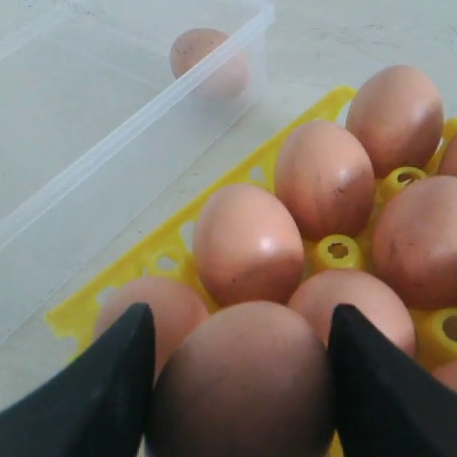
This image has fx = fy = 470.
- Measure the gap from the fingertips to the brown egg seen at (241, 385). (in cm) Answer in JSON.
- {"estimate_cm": 2.9}
